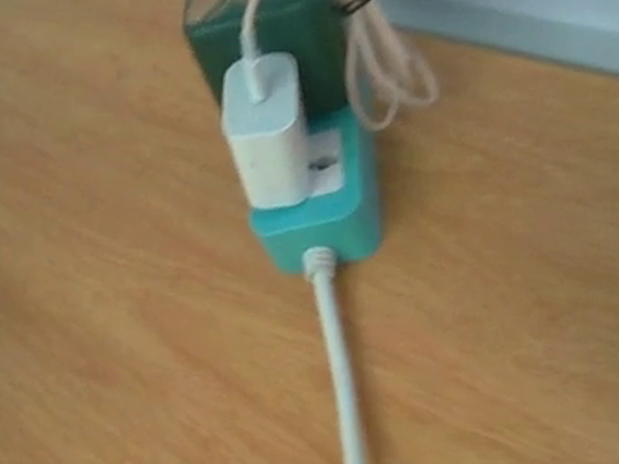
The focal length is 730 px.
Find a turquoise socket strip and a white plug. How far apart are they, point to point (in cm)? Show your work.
Turquoise socket strip: at (339, 220), depth ≈ 28.6 cm
White plug: at (266, 131), depth ≈ 26.1 cm
Difference across the image ≈ 4.1 cm
Depth difference = 28.6 - 26.1 = 2.5 cm
Distance = √(difference across the image² + depth difference²) = √(4.1² + 2.5²) = 4.8 cm
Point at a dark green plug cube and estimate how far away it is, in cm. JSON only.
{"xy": [297, 21], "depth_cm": 26.7}
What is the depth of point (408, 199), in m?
0.31
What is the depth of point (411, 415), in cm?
26.9
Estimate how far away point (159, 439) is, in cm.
30.6
